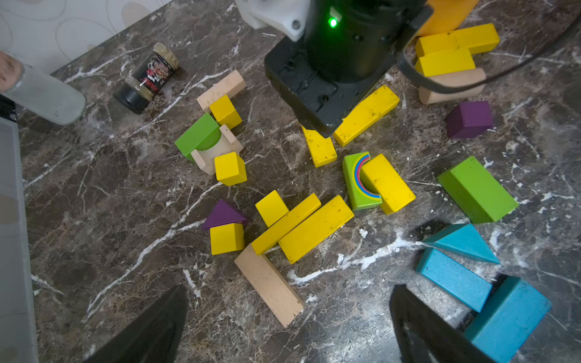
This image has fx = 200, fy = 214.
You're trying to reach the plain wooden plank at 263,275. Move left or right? left
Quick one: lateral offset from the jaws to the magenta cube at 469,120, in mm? right 201 mm
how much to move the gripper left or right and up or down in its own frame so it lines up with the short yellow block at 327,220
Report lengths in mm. right 46 mm / down 58 mm
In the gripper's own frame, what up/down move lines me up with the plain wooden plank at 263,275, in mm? down 108 mm
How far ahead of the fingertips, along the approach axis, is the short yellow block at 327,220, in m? approximately 0.129 m
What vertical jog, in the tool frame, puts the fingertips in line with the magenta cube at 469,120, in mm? up 42 mm
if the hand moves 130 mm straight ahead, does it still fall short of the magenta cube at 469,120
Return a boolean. true
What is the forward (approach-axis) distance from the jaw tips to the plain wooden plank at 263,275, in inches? approximately 3.9 in
